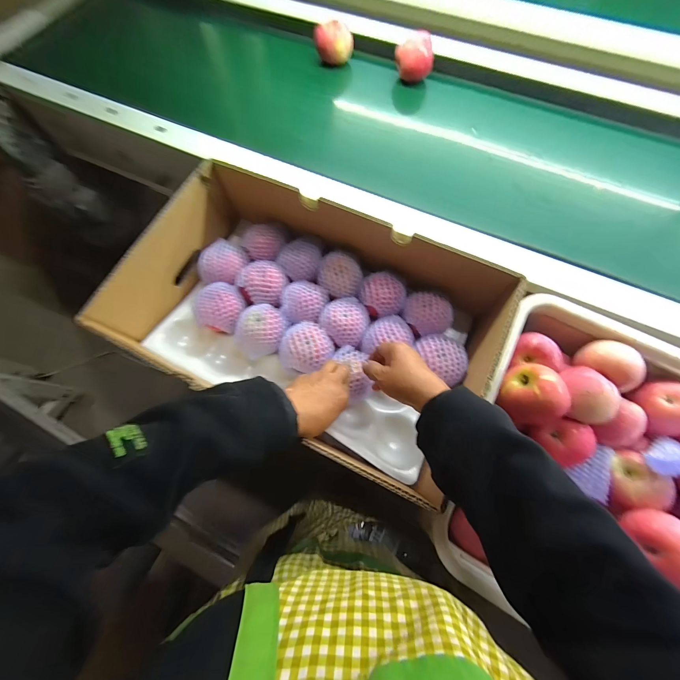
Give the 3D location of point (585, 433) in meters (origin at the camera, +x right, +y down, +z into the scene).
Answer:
(0.292, 0.111, 0.347)

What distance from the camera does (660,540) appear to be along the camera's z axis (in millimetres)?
292

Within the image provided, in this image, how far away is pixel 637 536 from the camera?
0.997 feet

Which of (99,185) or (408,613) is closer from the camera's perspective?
(408,613)

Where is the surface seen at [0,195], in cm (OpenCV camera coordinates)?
(-108.3, -45.9, 93.1)

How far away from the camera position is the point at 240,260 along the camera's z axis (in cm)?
48.4

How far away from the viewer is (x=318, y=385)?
335mm

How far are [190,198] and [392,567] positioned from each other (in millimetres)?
570

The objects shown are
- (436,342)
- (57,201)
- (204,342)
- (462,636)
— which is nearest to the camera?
(462,636)

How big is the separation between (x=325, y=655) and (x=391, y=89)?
0.811 metres

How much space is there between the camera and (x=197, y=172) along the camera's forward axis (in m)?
0.431

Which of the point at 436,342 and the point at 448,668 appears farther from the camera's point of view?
the point at 436,342

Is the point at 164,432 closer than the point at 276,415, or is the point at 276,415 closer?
the point at 164,432

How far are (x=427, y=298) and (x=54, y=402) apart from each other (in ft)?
4.937

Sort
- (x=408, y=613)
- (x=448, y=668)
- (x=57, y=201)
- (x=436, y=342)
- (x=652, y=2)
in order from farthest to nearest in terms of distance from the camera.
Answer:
(x=652, y=2) > (x=57, y=201) > (x=436, y=342) > (x=408, y=613) > (x=448, y=668)

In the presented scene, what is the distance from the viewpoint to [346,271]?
18.29 inches

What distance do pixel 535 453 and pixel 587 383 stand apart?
15.9 cm

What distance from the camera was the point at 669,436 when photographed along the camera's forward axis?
14.47 inches

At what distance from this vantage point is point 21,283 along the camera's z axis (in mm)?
1440

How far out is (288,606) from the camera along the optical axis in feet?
0.618

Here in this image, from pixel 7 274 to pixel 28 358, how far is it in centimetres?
43.4

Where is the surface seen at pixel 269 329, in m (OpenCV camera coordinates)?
(-0.107, -0.015, 0.441)

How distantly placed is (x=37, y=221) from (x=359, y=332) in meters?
0.997
